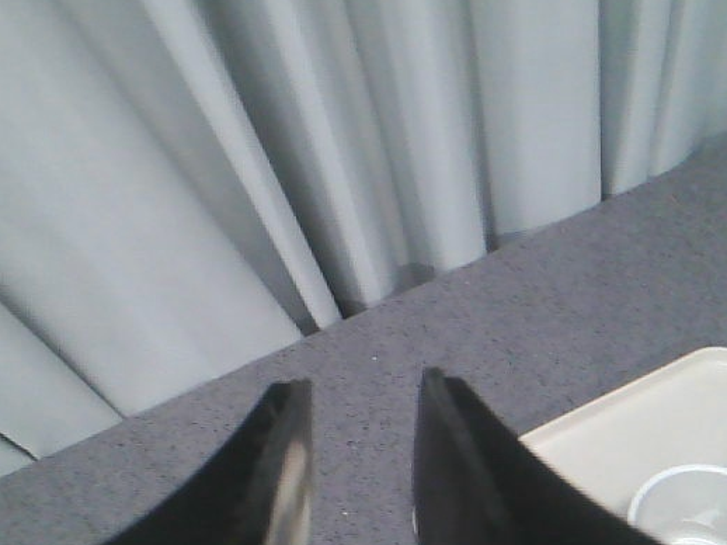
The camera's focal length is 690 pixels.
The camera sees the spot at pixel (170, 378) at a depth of sixty-seven centimetres.
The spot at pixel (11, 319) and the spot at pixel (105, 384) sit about twelve centimetres from each other.
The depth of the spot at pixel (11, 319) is fifty-six centimetres.
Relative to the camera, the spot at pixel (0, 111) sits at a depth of forty-six centimetres.
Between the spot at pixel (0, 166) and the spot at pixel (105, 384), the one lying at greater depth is the spot at pixel (105, 384).
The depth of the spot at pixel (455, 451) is nine centimetres.
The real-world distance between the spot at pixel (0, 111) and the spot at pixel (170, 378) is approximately thirty centimetres.
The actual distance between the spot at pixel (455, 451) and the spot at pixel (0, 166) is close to forty-nine centimetres.
